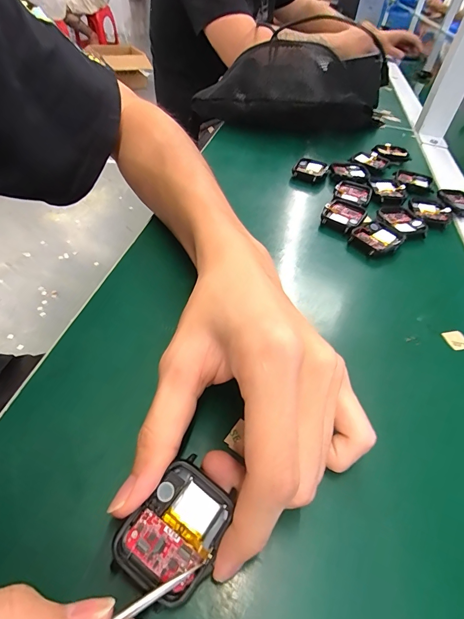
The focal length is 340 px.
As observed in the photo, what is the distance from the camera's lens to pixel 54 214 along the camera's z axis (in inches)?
60.53

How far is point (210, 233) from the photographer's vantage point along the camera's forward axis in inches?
8.53

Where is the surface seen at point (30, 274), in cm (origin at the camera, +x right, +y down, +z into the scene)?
(-75.5, -13.2, 128.8)

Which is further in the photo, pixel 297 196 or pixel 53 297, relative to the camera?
pixel 53 297

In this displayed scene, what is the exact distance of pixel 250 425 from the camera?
5.07 inches

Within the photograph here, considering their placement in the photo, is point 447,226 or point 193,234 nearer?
point 193,234

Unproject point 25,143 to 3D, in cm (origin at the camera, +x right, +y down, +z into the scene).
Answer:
(-15.4, -12.3, 25.3)

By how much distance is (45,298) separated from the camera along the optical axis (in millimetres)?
1210

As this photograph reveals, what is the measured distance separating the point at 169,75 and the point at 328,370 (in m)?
0.989

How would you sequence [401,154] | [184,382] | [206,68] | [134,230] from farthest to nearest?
[134,230] > [206,68] > [401,154] > [184,382]

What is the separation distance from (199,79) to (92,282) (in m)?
0.793

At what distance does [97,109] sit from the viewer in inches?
11.14

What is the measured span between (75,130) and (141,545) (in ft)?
0.957

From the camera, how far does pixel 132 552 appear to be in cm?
13.8

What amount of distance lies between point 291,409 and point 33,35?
307 millimetres

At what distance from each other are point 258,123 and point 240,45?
37.3cm

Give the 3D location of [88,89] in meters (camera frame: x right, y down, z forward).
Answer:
(-0.117, -0.179, 0.276)

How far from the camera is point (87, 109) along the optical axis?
27.6cm

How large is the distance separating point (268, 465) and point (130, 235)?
149.2 cm

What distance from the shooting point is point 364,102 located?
455 mm

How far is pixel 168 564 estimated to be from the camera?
0.137m

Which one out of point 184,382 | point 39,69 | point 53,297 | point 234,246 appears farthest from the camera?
point 53,297

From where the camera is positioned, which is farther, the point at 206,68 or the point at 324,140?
the point at 206,68
